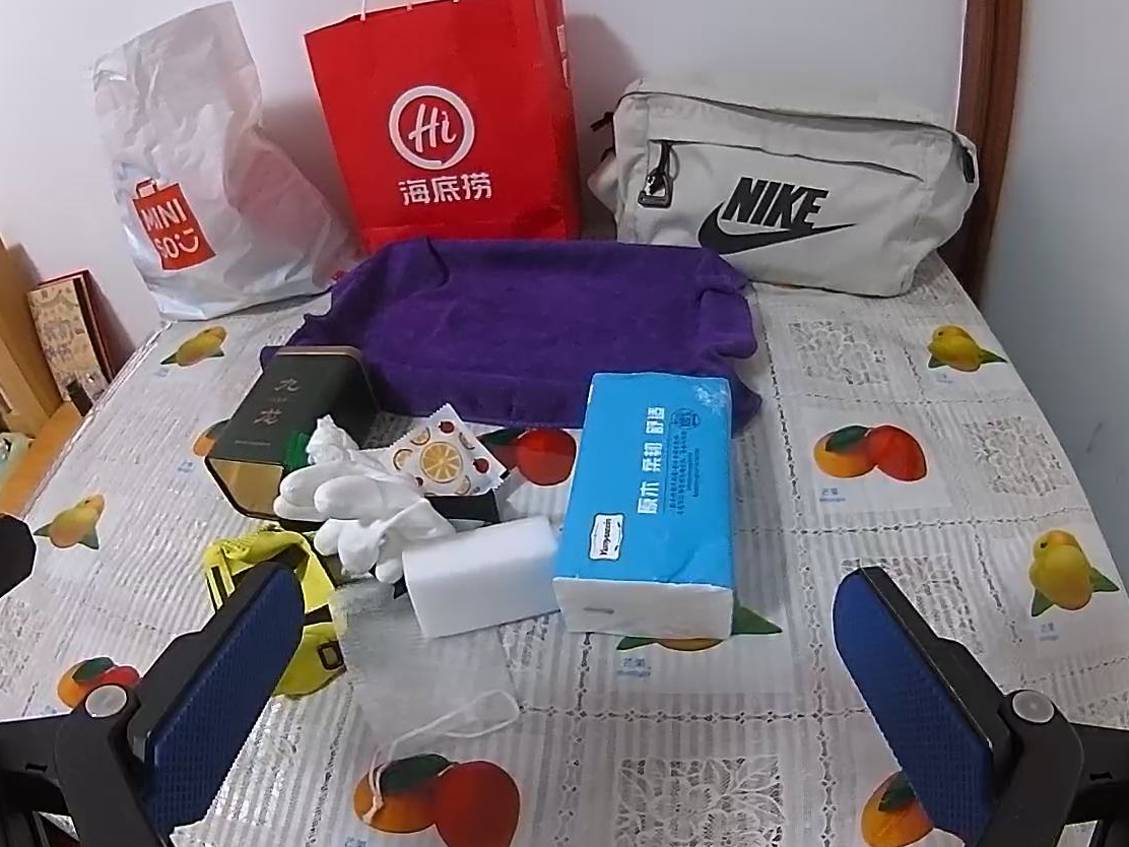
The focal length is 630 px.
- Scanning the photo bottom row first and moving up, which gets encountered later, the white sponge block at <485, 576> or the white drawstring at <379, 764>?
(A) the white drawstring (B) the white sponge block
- B
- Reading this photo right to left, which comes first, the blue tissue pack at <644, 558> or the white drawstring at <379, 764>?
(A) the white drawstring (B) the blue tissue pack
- B
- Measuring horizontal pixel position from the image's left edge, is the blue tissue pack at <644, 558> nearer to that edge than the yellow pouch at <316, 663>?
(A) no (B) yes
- A
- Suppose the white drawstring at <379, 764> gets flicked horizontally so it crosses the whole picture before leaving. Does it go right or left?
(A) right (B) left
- A
